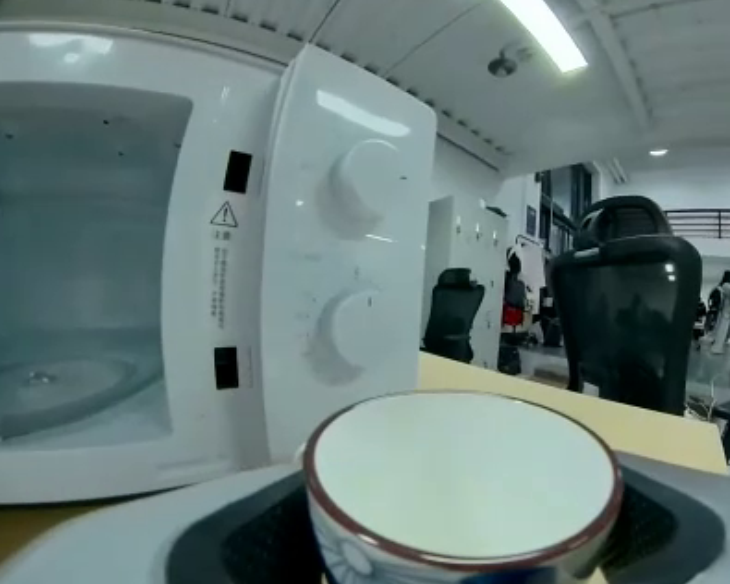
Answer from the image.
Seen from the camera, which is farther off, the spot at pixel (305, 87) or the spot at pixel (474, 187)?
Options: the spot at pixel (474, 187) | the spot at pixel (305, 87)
the spot at pixel (474, 187)
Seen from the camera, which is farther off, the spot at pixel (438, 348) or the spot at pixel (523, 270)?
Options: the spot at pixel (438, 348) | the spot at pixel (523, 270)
the spot at pixel (523, 270)
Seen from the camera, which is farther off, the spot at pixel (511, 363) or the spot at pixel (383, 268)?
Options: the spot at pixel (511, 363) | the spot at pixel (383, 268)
the spot at pixel (511, 363)
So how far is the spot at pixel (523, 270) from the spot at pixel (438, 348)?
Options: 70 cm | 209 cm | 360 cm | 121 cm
209 cm
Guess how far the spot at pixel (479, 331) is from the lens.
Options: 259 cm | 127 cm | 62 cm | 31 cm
259 cm
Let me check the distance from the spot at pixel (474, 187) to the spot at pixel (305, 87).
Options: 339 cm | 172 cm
339 cm
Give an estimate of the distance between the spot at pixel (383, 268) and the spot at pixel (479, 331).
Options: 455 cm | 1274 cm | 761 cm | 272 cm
272 cm
